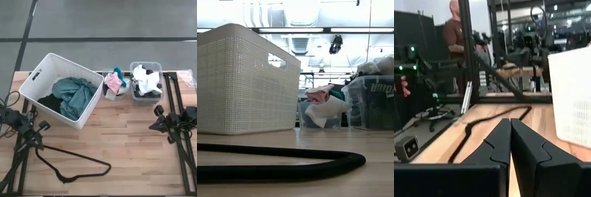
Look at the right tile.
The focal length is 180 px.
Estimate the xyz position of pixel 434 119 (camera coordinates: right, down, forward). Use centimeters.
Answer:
(-97.9, 35.8, 304.3)

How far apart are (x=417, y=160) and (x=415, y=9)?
144.89 inches

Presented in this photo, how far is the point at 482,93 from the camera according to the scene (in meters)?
0.96

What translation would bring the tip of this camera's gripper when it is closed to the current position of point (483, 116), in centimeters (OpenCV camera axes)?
(-4.5, 5.1, 57.6)

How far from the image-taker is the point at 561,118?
1.448 feet

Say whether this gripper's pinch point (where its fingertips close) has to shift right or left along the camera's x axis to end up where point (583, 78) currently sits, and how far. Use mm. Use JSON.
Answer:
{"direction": "right", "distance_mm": 178}

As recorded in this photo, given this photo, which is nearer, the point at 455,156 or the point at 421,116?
the point at 455,156

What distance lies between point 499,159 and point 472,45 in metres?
0.75

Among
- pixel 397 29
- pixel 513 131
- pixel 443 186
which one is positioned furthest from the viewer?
pixel 397 29

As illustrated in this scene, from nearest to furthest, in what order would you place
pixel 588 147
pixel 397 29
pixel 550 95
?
pixel 588 147 < pixel 550 95 < pixel 397 29

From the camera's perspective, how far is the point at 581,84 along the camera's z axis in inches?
14.78

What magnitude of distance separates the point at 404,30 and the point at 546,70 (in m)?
2.92

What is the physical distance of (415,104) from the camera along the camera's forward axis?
10.545 ft

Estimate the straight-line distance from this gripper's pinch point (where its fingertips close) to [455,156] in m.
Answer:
0.38

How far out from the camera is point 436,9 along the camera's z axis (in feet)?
11.41

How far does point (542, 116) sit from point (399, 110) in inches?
109.30

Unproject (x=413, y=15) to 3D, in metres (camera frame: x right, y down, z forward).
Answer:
(-1.375, -1.454, 3.110)

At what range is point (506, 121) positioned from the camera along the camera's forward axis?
9.9 cm

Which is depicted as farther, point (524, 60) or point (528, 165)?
point (524, 60)

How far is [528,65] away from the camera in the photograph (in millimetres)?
609

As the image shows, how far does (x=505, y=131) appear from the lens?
3.35 inches

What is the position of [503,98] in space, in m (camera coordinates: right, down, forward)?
(0.051, 0.001, 0.841)

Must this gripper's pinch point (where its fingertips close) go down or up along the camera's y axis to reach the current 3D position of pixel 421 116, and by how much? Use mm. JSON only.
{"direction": "down", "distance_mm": 311}

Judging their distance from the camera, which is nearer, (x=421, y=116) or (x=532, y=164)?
(x=532, y=164)

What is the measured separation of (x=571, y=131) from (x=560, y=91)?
106mm

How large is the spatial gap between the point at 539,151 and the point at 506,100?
0.75 meters

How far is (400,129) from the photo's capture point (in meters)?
2.86
